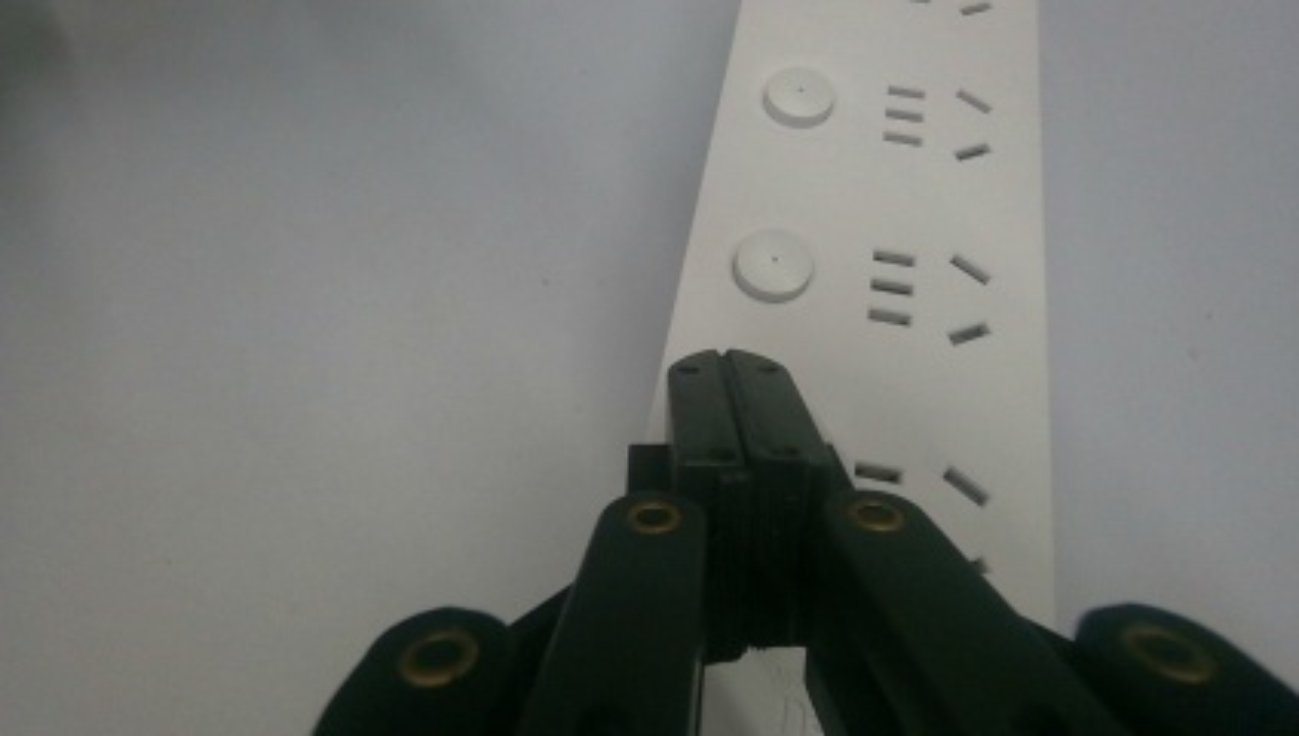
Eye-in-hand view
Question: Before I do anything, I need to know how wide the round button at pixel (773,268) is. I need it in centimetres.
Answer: 1.5 centimetres

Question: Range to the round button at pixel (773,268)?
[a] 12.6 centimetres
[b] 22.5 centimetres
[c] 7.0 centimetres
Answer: [a]

